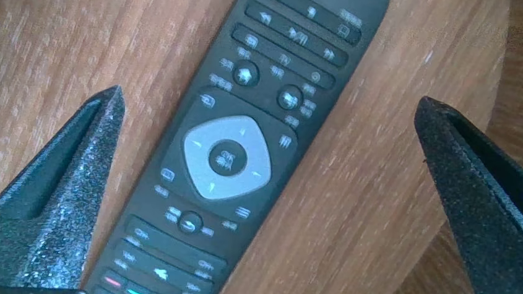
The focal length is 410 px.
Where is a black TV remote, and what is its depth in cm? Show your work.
Location: (306, 14)
Edge pixels: (177, 109), (290, 175)
Span in pixels = √((290 - 177)² + (175 - 109)²) = 131 px
Real span ≈ 5.1 cm
Depth = focal length × real span / span in pixels = 410 × 5.1 / 131 = 16.0 cm
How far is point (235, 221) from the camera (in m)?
0.163
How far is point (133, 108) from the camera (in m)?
0.169
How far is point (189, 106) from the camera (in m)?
0.153
